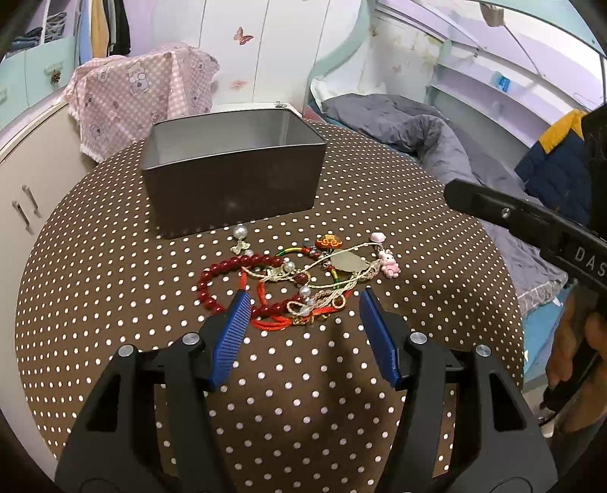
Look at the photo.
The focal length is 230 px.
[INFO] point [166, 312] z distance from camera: 12.8 cm
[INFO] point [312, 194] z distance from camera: 20.6 cm
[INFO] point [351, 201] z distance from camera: 24.0 cm
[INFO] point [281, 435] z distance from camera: 9.0 cm
